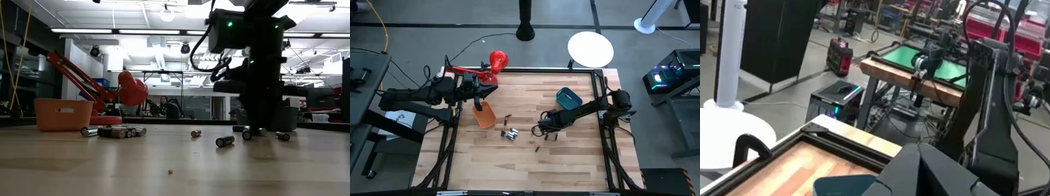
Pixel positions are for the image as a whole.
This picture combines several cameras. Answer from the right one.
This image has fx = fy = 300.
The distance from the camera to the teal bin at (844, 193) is 0.63 m.
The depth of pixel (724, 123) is 1.16 m.
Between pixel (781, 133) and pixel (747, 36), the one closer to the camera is pixel (781, 133).
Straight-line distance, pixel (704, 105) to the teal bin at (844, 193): 2.35 m.
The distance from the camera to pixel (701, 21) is 3.40 m.
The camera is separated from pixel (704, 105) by 2.55 m.
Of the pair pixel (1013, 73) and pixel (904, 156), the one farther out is pixel (1013, 73).
